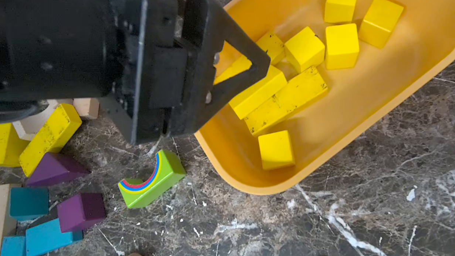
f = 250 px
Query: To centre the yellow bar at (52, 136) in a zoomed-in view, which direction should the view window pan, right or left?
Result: left
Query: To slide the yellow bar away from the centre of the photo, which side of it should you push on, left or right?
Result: right
